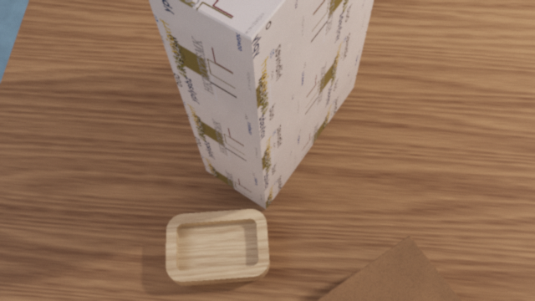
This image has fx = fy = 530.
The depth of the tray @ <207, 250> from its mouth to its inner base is 8 mm.
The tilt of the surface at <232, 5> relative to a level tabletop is 0 deg.
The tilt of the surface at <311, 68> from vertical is 0 deg.
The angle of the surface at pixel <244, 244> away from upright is 90 deg.
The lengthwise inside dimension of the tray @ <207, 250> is 63 mm.
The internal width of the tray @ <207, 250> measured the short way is 37 mm.
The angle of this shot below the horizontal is 65 deg.
